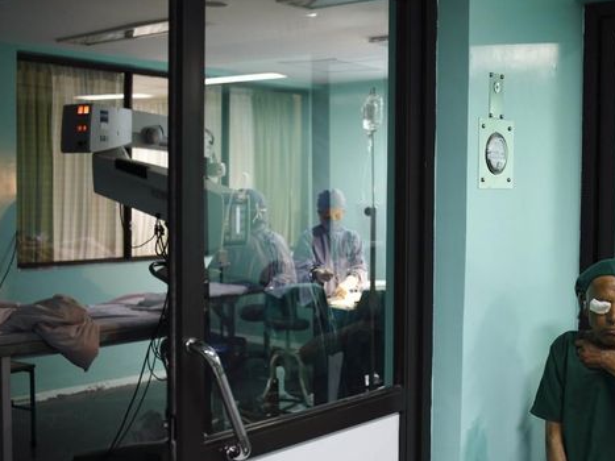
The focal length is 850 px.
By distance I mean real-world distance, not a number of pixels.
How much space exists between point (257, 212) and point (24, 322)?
234 cm

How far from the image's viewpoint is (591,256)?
294cm

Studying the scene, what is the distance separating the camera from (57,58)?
619 cm

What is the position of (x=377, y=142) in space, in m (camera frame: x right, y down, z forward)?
(0.21, -0.26, 2.49)

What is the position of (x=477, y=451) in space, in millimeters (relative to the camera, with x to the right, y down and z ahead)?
(523, 679, 2580)

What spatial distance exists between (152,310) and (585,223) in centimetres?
255

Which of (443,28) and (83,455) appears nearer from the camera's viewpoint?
(443,28)

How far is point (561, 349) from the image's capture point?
2.36 m

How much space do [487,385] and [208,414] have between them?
1021 mm

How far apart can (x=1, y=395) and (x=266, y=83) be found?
2.50 meters

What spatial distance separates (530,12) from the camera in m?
2.68

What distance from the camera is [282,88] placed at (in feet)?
7.63

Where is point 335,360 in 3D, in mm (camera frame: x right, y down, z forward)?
(79, 368, 2399)

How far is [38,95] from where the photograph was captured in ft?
20.3

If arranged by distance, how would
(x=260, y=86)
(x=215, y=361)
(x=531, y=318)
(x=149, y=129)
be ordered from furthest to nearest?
(x=149, y=129), (x=531, y=318), (x=260, y=86), (x=215, y=361)

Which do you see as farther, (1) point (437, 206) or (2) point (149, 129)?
(2) point (149, 129)

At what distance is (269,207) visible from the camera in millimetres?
2216

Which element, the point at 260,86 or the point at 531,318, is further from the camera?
the point at 531,318

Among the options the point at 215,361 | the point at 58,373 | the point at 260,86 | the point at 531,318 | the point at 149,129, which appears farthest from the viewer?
the point at 58,373

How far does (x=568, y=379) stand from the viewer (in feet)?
7.62

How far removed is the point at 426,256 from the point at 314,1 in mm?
808

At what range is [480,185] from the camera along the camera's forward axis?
250 cm

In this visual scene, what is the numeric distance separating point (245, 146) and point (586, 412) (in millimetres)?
1186
